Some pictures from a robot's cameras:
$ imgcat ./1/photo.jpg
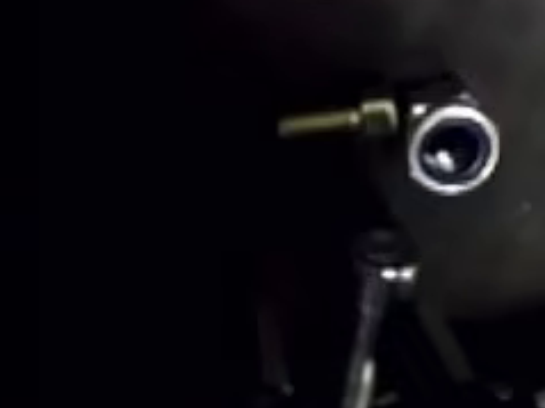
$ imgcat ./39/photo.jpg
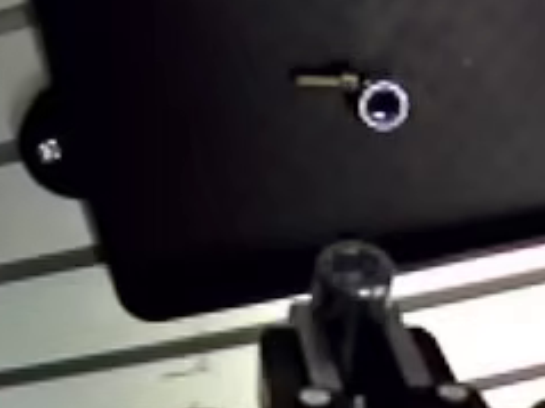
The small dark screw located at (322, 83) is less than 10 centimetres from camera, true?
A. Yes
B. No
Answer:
B
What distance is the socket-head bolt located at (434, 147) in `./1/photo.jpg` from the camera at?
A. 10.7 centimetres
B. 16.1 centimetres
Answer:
B
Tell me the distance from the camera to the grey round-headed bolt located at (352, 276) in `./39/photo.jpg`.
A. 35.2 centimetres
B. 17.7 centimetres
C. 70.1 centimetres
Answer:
B
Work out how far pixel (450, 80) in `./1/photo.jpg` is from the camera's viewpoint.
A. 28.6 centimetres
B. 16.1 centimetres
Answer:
B
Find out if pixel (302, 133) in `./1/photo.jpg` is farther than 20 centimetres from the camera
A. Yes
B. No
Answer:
B
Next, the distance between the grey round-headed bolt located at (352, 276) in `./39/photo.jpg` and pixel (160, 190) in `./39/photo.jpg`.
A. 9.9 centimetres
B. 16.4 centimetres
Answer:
B
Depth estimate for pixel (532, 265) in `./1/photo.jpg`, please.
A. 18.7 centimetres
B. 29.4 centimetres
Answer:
A
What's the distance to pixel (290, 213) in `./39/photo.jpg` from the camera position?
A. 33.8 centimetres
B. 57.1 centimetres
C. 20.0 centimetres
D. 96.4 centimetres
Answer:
A
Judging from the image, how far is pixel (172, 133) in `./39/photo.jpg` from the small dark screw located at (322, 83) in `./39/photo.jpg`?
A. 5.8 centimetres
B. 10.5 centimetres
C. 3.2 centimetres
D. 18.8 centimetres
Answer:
A
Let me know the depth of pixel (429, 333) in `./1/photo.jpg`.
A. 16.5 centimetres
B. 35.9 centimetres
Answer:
A
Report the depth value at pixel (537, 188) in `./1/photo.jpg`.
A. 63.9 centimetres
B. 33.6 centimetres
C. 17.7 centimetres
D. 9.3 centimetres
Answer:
C
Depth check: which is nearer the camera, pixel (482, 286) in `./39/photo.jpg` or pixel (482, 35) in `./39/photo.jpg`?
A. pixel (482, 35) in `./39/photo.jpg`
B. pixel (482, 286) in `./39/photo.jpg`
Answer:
A
